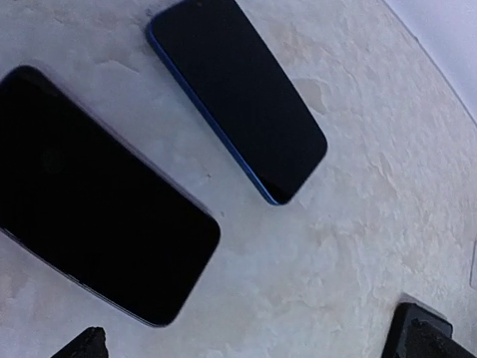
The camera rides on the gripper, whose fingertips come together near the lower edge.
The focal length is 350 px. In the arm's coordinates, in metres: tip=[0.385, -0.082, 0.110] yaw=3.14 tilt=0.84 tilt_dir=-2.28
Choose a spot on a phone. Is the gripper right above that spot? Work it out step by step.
Phone: at (204, 38)
Spot straight below the gripper: (147, 295)
Gap right in the image ≈ 0.030 m
Gap up in the image ≈ 0.150 m
Image right, in the arm's axes = (cos(yaw), sin(yaw)) = (cos(3.14), sin(3.14)) = (-1.000, 0.002)
Image up, in the arm's axes = (-sin(yaw), cos(yaw)) = (-0.002, -1.000)
Move = gap right × image right + gap up × image up = 0.030 × (-1.000, 0.002) + 0.150 × (-0.002, -1.000) = (-0.030, -0.150) m
New position = tip + move = (0.385, -0.082) + (-0.030, -0.150) = (0.355, -0.232) m
Distance to move = √((-0.030)² + (-0.150)²) = 0.153 m
Lined up (within 0.02 m)? 0.153 ≥ 0.02, so no
